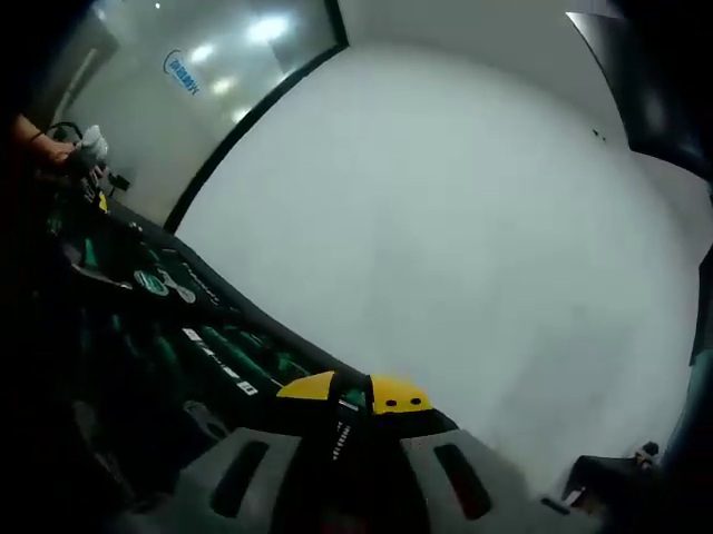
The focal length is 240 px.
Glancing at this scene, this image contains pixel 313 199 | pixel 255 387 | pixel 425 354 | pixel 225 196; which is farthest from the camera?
pixel 225 196

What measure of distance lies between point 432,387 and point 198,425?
0.57 metres

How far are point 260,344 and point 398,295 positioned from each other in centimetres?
39.8

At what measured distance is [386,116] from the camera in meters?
0.79

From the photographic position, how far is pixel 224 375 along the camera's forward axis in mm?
167

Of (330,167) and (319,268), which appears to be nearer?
(319,268)

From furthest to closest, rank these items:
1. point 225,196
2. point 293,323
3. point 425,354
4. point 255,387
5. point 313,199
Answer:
point 225,196
point 313,199
point 293,323
point 425,354
point 255,387

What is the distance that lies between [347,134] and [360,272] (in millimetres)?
539

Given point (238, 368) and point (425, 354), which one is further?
point (425, 354)

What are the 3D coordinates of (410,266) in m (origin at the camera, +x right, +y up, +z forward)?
(0.154, 0.002, 0.621)

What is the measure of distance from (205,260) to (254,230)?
240 millimetres

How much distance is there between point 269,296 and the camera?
674 millimetres

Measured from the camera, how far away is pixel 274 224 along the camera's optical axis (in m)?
0.74

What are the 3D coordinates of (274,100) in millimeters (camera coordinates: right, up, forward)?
(-406, 863, 950)

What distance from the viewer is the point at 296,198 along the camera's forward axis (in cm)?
74.7

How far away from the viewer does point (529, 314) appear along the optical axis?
0.52 m

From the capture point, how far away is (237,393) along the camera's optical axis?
0.15 meters

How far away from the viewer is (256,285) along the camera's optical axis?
0.69 meters

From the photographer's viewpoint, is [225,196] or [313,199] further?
[225,196]

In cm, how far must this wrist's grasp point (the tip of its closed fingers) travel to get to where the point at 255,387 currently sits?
12.5

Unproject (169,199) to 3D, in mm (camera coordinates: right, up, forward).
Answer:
(-808, 298, 779)

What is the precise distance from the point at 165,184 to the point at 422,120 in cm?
108.4

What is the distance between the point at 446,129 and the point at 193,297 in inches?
36.03

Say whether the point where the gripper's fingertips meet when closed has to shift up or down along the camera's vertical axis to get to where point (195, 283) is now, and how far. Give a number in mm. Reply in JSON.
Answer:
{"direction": "up", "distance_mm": 27}

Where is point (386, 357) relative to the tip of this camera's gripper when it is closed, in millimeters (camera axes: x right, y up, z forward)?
(73, -178, 443)

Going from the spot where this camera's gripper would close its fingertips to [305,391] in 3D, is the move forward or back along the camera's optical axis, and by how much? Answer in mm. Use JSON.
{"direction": "back", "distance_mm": 42}

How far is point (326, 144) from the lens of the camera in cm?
79.4
